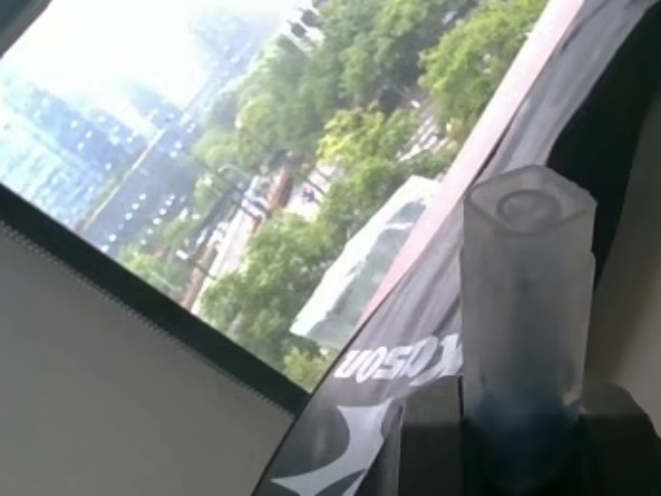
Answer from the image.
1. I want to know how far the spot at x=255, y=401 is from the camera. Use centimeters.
I'd estimate 93.3 cm.
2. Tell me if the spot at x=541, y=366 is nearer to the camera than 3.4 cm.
No.
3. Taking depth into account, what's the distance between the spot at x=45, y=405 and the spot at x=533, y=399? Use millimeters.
That's roughly 866 mm.
